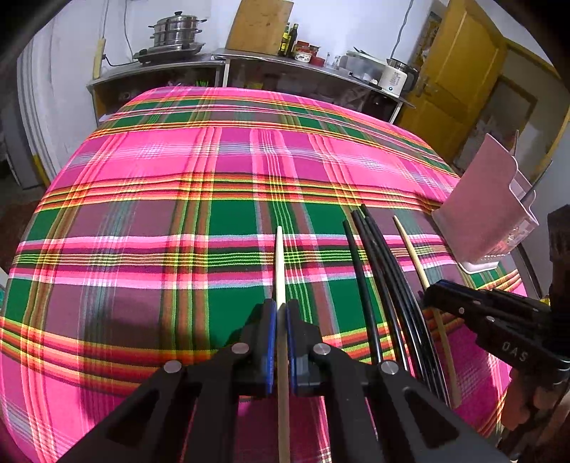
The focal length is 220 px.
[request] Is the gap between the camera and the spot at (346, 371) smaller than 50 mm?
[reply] No
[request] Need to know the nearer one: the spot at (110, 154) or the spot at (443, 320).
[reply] The spot at (443, 320)
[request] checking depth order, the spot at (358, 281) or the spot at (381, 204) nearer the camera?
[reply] The spot at (358, 281)
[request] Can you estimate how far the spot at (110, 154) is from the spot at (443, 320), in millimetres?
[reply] Around 379 mm
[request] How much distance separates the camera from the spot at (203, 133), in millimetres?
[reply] Around 224 mm
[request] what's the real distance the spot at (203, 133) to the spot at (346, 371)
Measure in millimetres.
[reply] Around 268 mm
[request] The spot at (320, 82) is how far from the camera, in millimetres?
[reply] Around 1126 mm
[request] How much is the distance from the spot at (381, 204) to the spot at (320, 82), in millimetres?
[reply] Around 1402 mm
